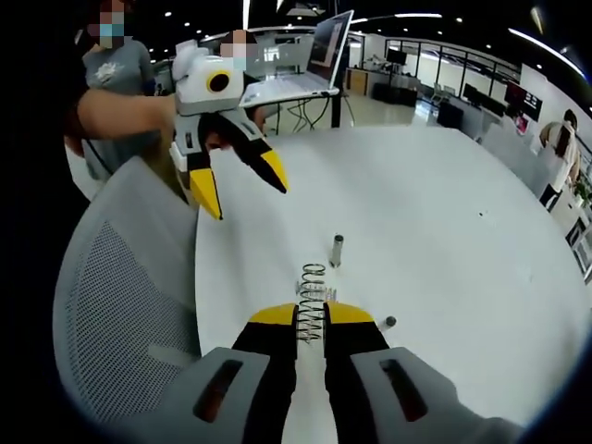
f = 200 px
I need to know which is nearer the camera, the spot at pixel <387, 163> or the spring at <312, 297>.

the spring at <312, 297>

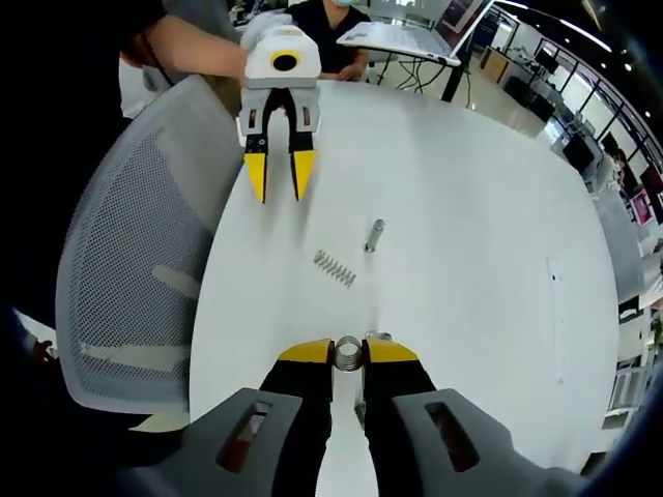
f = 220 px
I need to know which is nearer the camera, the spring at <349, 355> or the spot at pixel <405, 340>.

the spring at <349, 355>

